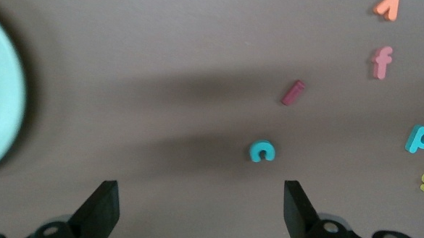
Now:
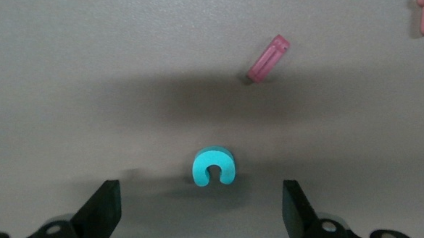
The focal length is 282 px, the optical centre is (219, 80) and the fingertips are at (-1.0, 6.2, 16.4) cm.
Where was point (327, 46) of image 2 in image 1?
[325, 86]
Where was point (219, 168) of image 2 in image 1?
[265, 151]
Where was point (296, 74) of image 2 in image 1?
[309, 103]
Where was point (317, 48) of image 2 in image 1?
[320, 87]
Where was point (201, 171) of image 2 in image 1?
[256, 152]
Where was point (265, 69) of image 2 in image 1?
[292, 99]
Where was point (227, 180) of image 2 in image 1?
[269, 158]
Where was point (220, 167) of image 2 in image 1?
[265, 151]
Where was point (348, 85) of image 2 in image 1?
[336, 107]
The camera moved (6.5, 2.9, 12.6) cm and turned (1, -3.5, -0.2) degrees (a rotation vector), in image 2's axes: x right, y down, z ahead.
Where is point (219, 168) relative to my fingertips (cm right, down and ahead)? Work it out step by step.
In image 1: (265, 151)
Lens distortion: small
With the camera's turn undone = (265, 151) rotated by (-1, 3.5, 0.2) degrees = (283, 157)
Disparity in x = 283 - 219 = 64 px
Pixels from centre = 283 - 219 = 64 px
Depth = (focal length * move right - pixels from centre * move ahead) / disparity = (282 * 6.5 - 64 * 12.6) / 64 = (1833 - 806.4) / 64 = 1026.6 / 64 = 16.0 cm
Right of the camera = (x - centre x) * depth / focal length = (219 - 219) * 16.0 / 282 = 0.0 cm
Down from the camera = (y - centre y) * depth / focal length = (168 - 80) * 16.0 / 282 = 5.0 cm
From the fingertips = (right, down, depth) - fingertips = (0.0, 5.0, 16.0) - (-1.0, 6.2, 16.4) = (1.0, -1.2, -0.4) cm
Between the fingers? maybe
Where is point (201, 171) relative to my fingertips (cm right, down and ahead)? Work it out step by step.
In image 1: (256, 152)
Lens distortion: small
With the camera's turn undone = (256, 152) rotated by (-1, 3.5, 0.2) degrees = (274, 158)
Disparity in x = 274 - 201 = 73 px
Pixels from centre = 274 - 219 = 55 px
Depth = (focal length * move right - pixels from centre * move ahead) / disparity = (282 * 6.5 - 55 * 12.6) / 73 = (1833 - 693) / 73 = 1140 / 73 = 15.6 cm
Right of the camera = (x - centre x) * depth / focal length = (201 - 219) * 15.6 / 282 = -1.0 cm
Down from the camera = (y - centre y) * depth / focal length = (171 - 80) * 15.6 / 282 = 5.0 cm
From the fingertips = (right, down, depth) - fingertips = (-1.0, 5.0, 15.6) - (-1.0, 6.2, 16.4) = (0.0, -1.2, -0.8) cm
Between the fingers? maybe
